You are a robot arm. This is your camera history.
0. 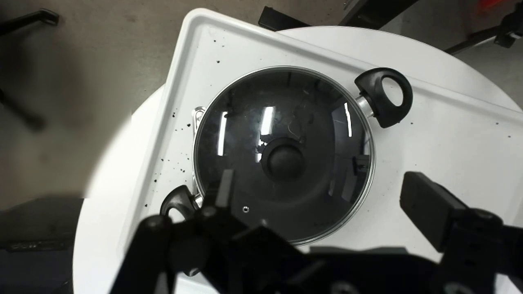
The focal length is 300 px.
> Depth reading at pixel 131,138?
54.7cm
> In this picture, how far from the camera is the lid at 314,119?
46.5cm
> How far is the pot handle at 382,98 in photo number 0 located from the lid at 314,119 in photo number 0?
10.4cm
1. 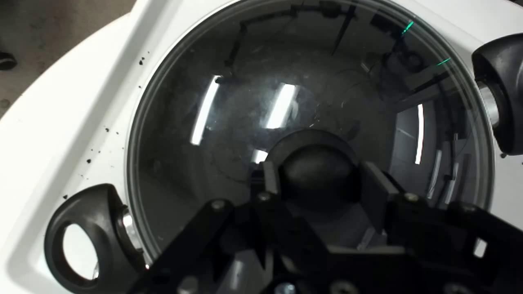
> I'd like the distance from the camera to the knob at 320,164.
17.3cm
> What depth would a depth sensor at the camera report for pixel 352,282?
7.5cm
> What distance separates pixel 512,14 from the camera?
30.5cm
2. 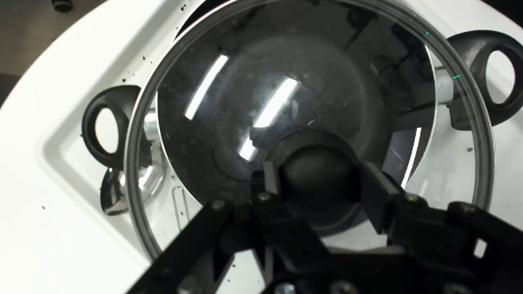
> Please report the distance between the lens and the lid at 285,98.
23.6cm
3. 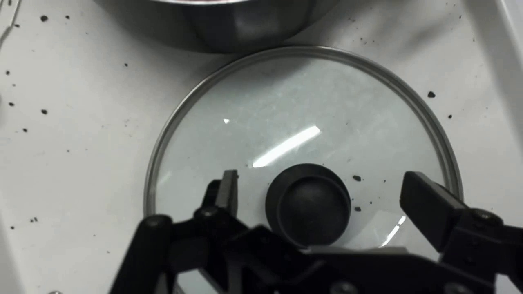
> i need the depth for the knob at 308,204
21.5cm
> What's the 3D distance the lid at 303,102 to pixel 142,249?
18.9cm
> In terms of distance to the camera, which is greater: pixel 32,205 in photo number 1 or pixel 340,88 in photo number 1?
pixel 32,205 in photo number 1
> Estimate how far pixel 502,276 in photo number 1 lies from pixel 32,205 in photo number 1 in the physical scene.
40.2cm
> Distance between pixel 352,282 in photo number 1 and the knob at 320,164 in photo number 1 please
10.2cm
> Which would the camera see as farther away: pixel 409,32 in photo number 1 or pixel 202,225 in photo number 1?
pixel 409,32 in photo number 1
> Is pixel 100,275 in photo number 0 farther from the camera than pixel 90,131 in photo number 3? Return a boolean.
true
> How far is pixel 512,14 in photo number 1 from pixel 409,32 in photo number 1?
17.7cm
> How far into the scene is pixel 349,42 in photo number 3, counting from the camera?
25.6cm
